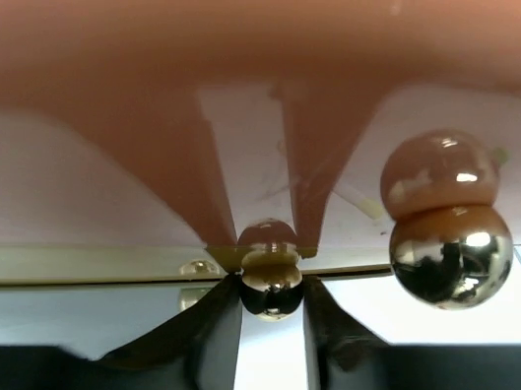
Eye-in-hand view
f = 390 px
Operator: Could you estimate how far the small round knob at pixel [270, 280] is from the fingertips of the gripper?
Robot: approximately 13 millimeters
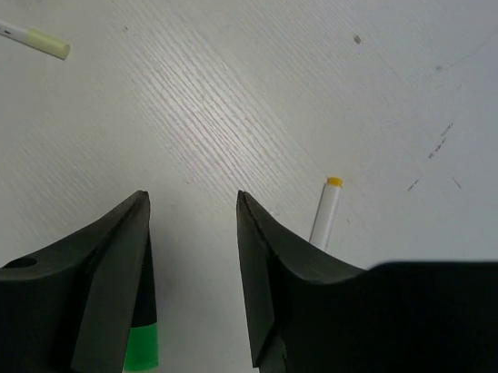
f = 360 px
Operator: Could you estimate how far the short yellow-tipped pen at pixel [323, 214] is from the fingertips of the gripper?
Robot: approximately 166 millimeters
